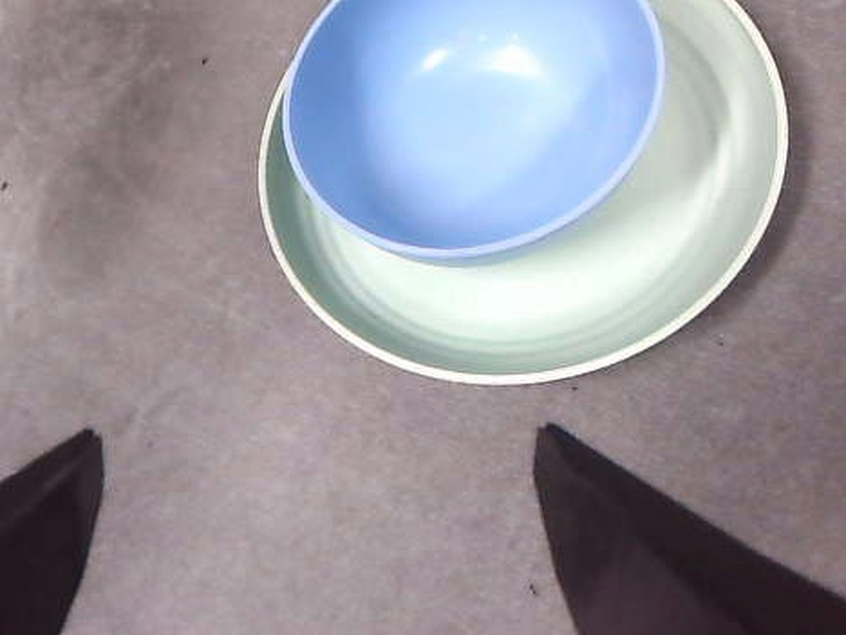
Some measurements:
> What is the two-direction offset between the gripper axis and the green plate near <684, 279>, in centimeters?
right: 13 centimeters / down: 4 centimeters
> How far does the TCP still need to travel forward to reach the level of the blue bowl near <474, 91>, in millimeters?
approx. 253 millimeters
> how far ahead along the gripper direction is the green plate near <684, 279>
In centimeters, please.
approx. 16 centimeters
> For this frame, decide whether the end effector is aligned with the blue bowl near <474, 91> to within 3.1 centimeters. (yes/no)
no
